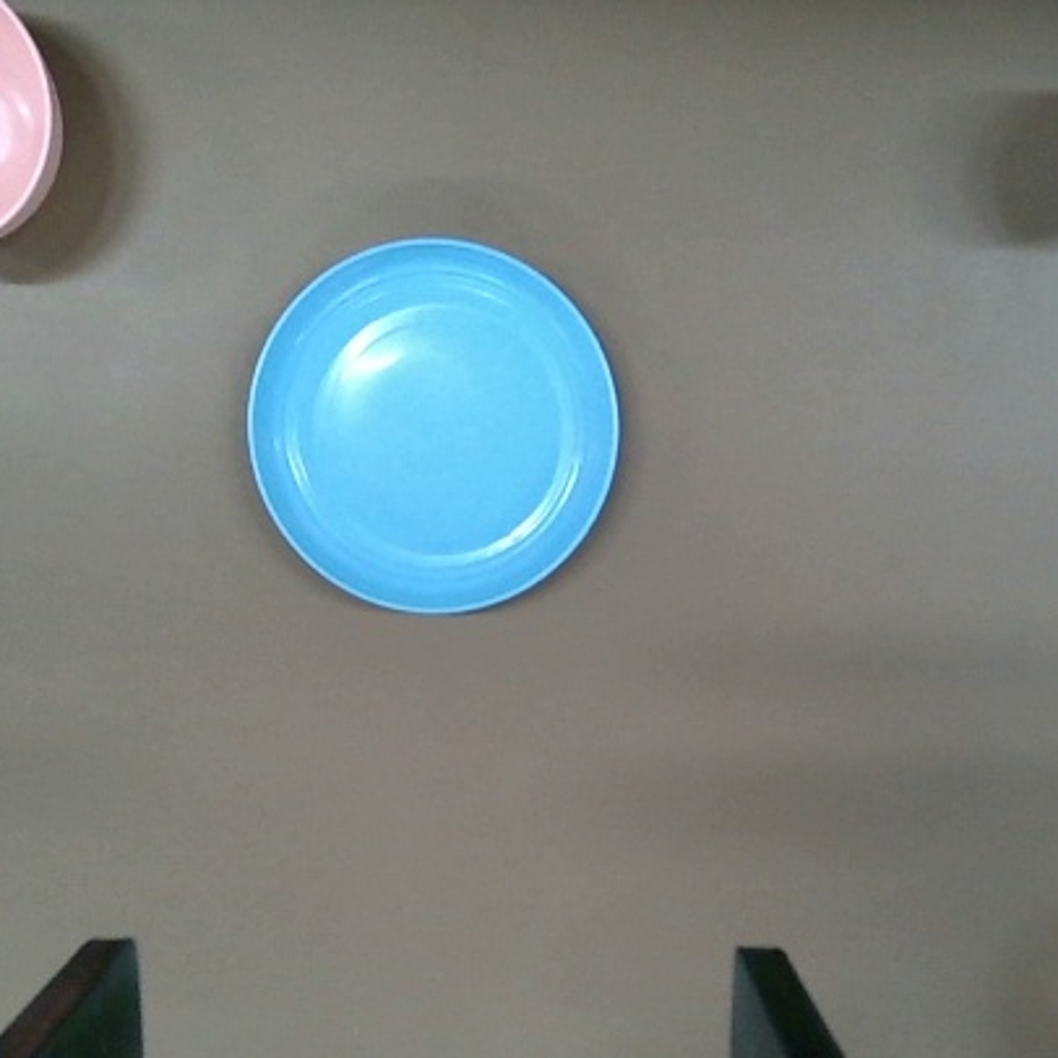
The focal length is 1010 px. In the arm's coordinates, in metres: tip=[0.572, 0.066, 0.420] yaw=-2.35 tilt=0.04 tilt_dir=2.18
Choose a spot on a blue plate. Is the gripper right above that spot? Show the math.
Blue plate: at (433, 389)
Spot straight below the gripper: (490, 598)
Offset right in the picture ≈ -0.030 m
Offset up in the picture ≈ 0.115 m
Picture right, in the arm's axes = (cos(yaw), sin(yaw)) = (cos(-2.35), sin(-2.35)) = (-0.703, -0.711)
Picture up, in the arm's axes = (-sin(yaw), cos(yaw)) = (0.711, -0.703)
Move = offset right · picture right + offset up · picture up = -0.030 · (-0.703, -0.711) + 0.115 · (0.711, -0.703) = (0.103, -0.060) m
Goal = tip + move = (0.572, 0.066) + (0.103, -0.060) = (0.675, 0.006) m
Distance to move = √(0.103² + (-0.060)²) = 0.119 m
Lined up (within 0.02 m)? 0.119 ≥ 0.02, so no
